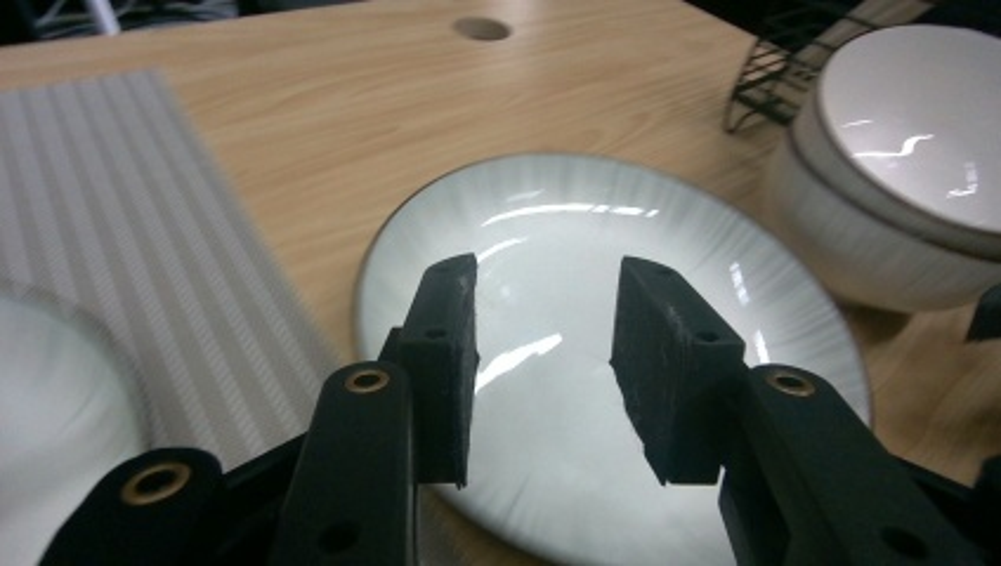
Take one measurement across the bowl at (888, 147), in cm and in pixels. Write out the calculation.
Actual size ≈ 12.4 cm
Edge pixels: (882, 31), (882, 307)
Size in pixels = 307 - 31 = 276 px
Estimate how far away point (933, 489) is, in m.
0.06
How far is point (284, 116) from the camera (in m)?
0.31
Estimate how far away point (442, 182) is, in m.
0.21
